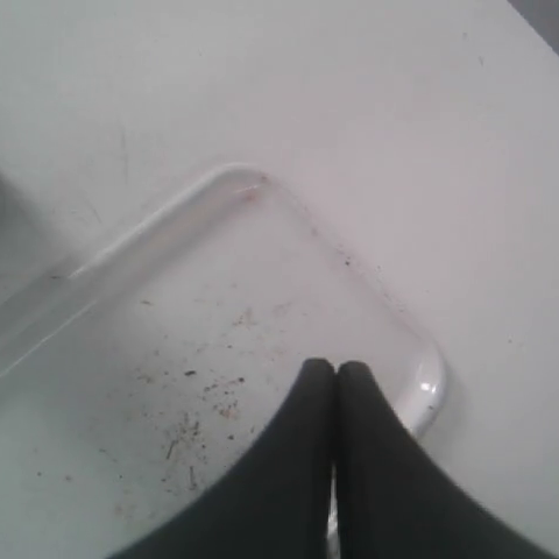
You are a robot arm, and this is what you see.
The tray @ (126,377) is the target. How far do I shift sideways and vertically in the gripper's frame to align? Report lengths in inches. 4.1 inches left and 3.6 inches down
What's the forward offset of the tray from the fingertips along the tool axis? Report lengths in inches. about 6.1 inches
